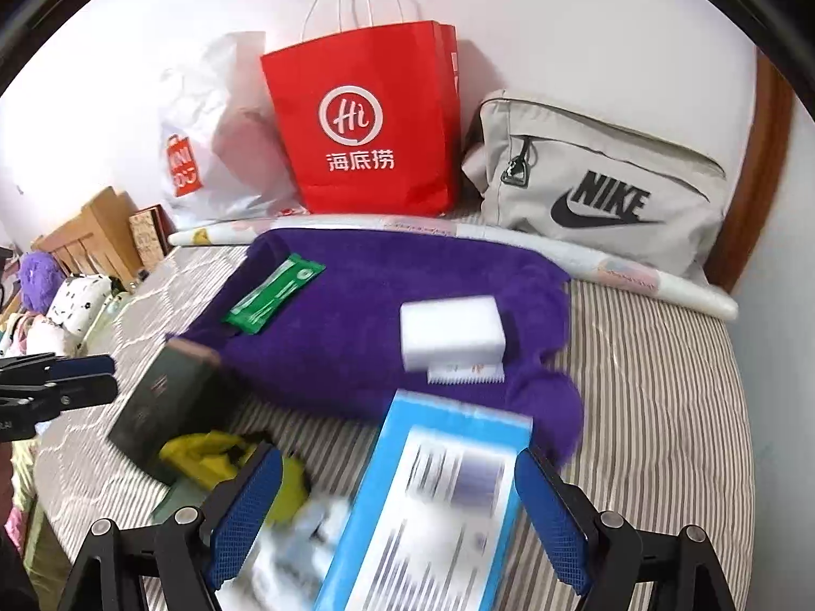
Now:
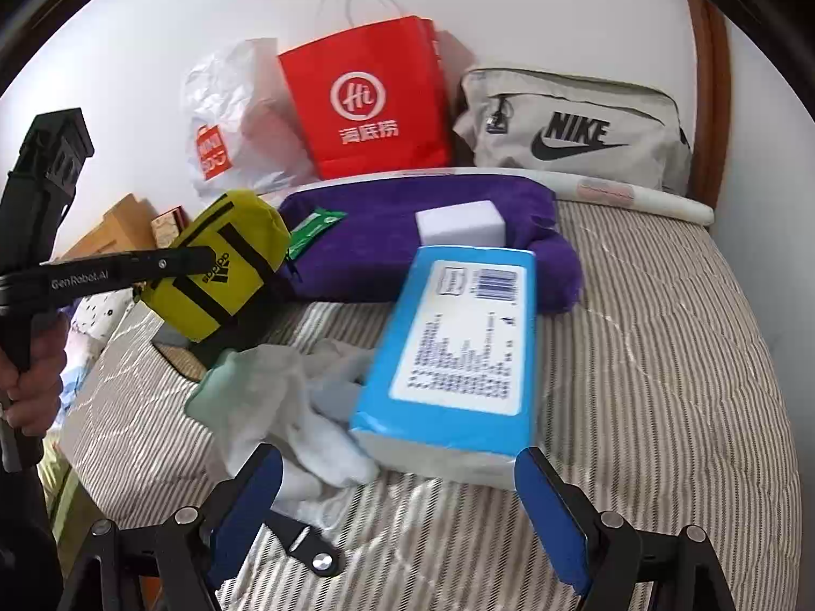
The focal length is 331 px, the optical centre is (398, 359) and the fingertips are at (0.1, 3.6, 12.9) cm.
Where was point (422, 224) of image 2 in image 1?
[406, 327]
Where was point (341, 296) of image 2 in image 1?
[305, 400]
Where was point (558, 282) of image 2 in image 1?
[552, 444]
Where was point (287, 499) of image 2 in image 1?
out of view
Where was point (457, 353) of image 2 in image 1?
[417, 576]
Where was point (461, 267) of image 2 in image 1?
[439, 449]
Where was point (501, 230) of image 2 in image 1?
[500, 349]
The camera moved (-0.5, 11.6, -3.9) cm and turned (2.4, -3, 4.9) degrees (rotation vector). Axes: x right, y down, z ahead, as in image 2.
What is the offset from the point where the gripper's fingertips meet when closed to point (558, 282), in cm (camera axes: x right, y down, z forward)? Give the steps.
Match in image 1: (552, 444)
Lens distortion: too large to triangulate
Depth ~ 23.4 cm
Right of the camera ~ 12.6 cm
Down from the camera ~ -6.1 cm
Offset = (right, down, depth) - fingertips = (12.6, -6.1, 23.4) - (0.1, 3.6, 12.9) = (12.5, -9.7, 10.5) cm
Would closing now pinch that exact spot? no
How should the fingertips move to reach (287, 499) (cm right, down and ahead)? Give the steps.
Match in image 1: out of view, so can't triangulate
Depth ~ 18.6 cm
Right of the camera ~ -6.9 cm
Down from the camera ~ 8.8 cm
Offset = (right, down, depth) - fingertips = (-6.9, 8.8, 18.6) - (0.1, 3.6, 12.9) = (-7.0, 5.2, 5.7) cm
Would closing now pinch that exact spot? no
